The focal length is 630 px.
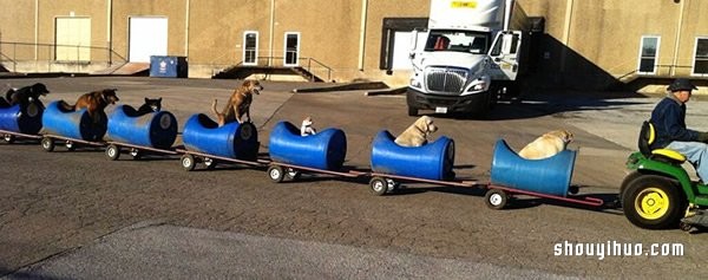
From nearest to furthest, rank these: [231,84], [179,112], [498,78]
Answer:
[179,112] < [498,78] < [231,84]

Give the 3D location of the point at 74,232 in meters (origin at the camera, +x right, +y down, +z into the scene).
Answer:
(-2.56, 0.85, 5.77)

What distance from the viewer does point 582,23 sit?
35.6 metres

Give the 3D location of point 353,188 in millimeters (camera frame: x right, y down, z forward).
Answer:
(-8, 652, 8469)

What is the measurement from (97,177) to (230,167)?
1.98 metres

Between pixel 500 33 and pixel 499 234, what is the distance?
1498 centimetres

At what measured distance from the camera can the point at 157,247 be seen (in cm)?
540

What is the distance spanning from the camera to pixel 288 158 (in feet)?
28.2

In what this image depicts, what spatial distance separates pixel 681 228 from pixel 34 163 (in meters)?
8.71

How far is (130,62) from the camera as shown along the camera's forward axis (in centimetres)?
4534

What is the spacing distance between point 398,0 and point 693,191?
33584 mm

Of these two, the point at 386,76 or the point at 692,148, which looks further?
the point at 386,76

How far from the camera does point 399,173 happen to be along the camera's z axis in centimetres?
796

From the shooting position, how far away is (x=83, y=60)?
153 ft

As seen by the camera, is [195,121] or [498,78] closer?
[195,121]

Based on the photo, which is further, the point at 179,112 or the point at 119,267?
the point at 179,112

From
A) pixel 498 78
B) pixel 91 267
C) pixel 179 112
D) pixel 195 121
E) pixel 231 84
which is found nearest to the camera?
pixel 91 267

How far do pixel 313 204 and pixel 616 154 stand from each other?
27.2 feet

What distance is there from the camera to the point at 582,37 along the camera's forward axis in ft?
117

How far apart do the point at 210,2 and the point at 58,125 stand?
3366 centimetres

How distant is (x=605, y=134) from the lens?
54.3 feet

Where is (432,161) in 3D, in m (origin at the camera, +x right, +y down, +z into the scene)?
(0.96, 0.26, 7.72)

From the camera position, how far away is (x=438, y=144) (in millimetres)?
7785
